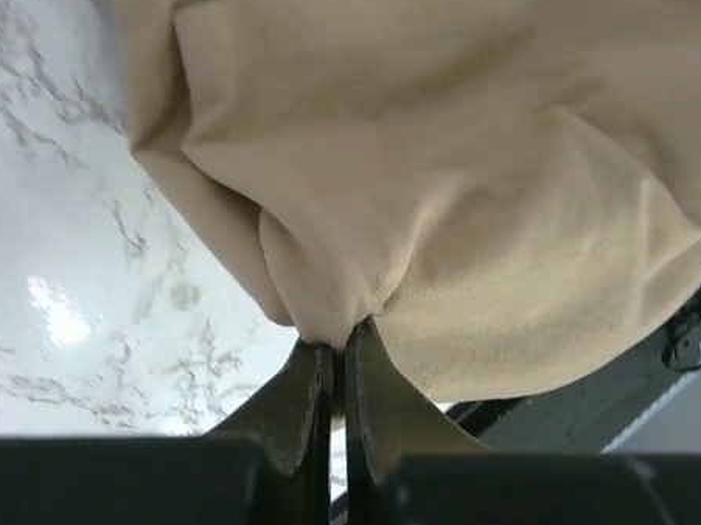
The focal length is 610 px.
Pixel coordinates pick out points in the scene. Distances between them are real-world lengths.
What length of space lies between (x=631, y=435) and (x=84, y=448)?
1.751 ft

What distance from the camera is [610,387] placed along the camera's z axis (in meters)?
0.447

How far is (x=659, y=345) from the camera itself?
457mm

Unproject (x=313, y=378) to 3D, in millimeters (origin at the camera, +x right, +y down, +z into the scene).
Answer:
(-6, 19, 103)

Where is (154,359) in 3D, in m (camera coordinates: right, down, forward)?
(-0.084, 0.042, 0.260)

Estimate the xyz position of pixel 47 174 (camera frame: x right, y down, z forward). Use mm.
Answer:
(-106, -31, 211)

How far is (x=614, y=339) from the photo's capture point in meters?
0.172

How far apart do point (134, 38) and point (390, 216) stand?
114 millimetres

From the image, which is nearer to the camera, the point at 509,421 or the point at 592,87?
the point at 592,87

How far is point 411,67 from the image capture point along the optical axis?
227 millimetres

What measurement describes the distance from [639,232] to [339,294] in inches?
3.59

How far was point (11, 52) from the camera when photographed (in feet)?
0.628

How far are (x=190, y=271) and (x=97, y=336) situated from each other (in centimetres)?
4.5

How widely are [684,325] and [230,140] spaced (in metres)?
0.387

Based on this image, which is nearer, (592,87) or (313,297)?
(313,297)

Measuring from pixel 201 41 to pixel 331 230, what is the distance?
0.333 ft

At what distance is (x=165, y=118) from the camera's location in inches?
8.16

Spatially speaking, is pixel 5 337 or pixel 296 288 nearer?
pixel 296 288

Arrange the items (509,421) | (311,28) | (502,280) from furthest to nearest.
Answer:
(509,421), (311,28), (502,280)

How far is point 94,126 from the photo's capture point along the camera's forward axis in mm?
212

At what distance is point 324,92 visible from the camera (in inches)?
8.46

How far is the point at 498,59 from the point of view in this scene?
0.766ft

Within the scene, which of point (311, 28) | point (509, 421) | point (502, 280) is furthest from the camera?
point (509, 421)
